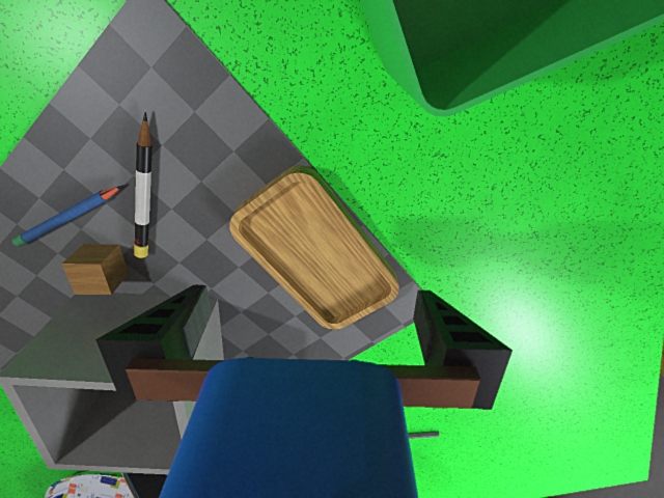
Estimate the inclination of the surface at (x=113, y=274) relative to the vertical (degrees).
0

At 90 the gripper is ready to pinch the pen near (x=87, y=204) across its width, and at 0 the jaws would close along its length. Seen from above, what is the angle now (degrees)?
27

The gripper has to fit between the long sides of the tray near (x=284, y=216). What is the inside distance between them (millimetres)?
61

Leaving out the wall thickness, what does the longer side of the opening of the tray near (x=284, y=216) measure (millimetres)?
115

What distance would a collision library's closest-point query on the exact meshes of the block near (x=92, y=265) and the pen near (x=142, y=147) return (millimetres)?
13

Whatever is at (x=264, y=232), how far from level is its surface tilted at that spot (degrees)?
0

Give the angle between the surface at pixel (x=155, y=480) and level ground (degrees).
90

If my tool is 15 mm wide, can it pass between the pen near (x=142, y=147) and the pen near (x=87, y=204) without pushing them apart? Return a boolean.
False

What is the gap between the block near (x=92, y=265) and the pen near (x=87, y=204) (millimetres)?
20

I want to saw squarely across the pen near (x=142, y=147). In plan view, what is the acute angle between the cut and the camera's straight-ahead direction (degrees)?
74

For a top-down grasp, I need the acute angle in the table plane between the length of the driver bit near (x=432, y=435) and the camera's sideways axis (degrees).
7

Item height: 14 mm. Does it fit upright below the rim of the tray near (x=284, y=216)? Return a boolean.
False

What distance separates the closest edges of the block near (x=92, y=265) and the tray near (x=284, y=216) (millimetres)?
92

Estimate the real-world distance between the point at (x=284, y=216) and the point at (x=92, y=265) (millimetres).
137

